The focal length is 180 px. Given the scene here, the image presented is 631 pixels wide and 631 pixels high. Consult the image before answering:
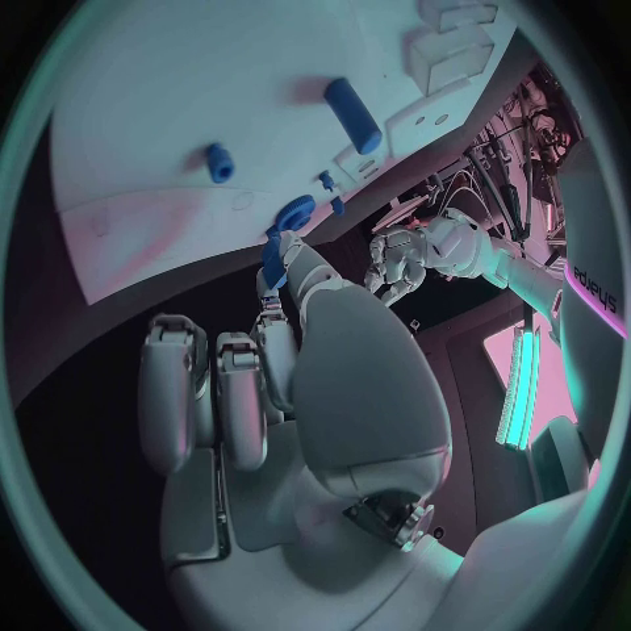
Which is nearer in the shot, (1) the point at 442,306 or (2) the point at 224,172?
(2) the point at 224,172

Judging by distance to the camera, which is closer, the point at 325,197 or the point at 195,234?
the point at 195,234

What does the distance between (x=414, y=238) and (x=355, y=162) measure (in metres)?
0.154

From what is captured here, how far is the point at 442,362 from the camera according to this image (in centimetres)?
185.9

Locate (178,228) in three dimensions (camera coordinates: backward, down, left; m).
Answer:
(-0.114, -0.057, 0.109)

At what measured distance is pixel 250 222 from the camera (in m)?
0.195

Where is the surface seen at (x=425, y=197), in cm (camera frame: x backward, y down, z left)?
(-118.8, -79.1, -95.8)

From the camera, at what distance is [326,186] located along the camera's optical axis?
7.33 inches

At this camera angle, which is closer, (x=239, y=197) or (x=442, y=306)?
(x=239, y=197)

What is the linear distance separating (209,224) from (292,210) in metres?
0.105

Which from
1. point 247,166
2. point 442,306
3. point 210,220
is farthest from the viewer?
point 442,306

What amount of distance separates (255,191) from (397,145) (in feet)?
0.624

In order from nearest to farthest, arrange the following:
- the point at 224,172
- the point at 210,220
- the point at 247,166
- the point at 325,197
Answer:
1. the point at 224,172
2. the point at 247,166
3. the point at 210,220
4. the point at 325,197

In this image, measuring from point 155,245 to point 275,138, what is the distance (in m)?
0.115

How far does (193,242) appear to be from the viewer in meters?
0.151

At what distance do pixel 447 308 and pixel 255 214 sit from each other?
3122 mm

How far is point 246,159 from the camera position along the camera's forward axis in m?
0.094

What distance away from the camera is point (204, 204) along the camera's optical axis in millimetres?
115

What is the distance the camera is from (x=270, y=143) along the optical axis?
0.092 metres

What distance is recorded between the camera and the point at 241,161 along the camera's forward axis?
0.302 feet

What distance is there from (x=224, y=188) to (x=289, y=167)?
0.060 metres

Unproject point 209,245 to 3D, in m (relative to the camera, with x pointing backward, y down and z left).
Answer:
(-0.178, -0.064, 0.116)

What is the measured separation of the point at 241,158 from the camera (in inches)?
3.53
